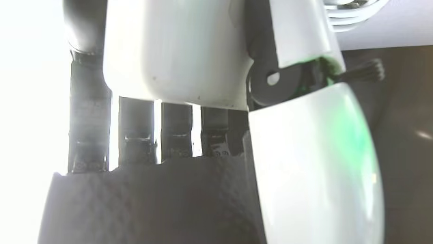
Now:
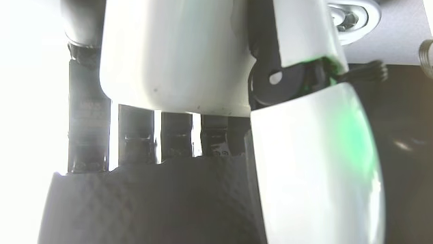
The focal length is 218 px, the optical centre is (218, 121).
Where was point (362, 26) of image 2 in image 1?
[376, 0]
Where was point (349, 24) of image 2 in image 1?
[362, 0]
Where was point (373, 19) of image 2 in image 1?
out of view
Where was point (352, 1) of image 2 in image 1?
out of view
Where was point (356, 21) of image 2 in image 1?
out of view
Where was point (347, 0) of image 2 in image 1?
out of view
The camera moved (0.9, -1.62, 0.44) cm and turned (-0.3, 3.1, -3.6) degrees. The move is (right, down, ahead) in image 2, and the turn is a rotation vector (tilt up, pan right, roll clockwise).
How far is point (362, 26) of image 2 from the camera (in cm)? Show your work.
Match in image 1: (376, 0)
Lens distortion: too large to triangulate
Estimated depth ≈ 20.9 cm
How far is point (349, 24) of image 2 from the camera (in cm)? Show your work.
Match in image 1: (362, 0)
Lens distortion: too large to triangulate
Estimated depth ≈ 21.4 cm
